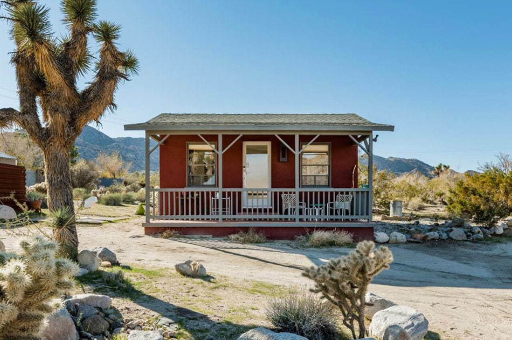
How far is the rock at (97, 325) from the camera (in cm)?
300.0
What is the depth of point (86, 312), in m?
3.146
